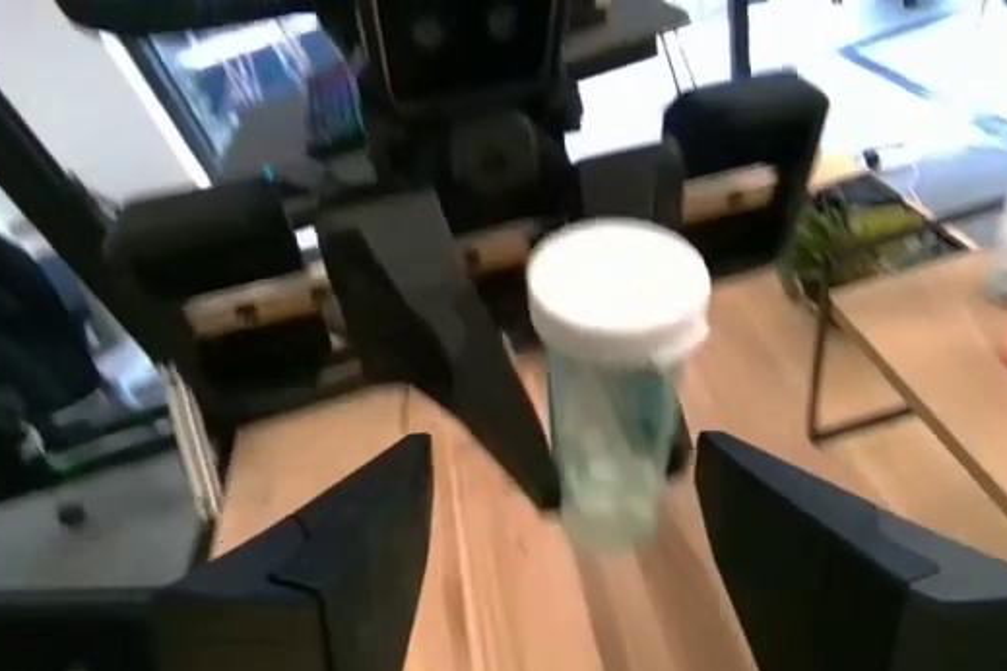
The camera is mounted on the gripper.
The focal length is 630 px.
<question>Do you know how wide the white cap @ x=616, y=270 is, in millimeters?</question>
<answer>Close to 24 millimeters.</answer>
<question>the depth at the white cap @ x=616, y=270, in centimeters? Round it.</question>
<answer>Estimated at 9 centimeters.</answer>
